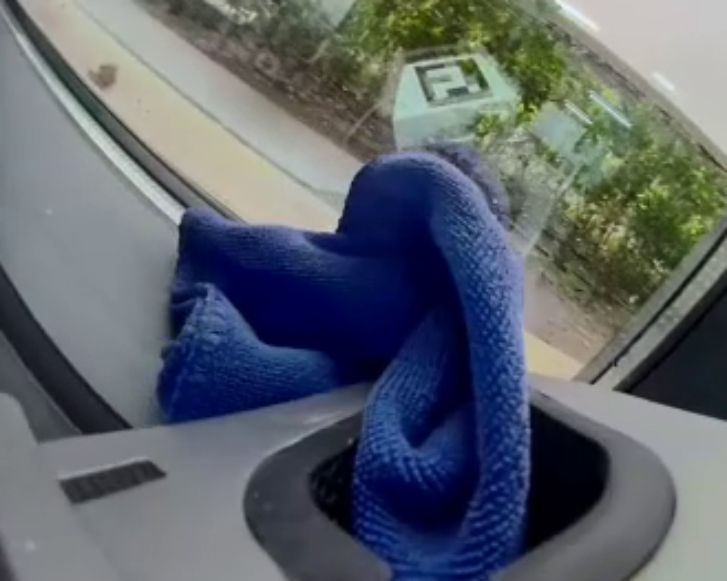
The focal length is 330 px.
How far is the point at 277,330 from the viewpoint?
0.12 meters

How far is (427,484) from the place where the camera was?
0.08m

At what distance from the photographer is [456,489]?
74mm

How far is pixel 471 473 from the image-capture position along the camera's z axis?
0.245 feet

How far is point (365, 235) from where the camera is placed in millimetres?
109
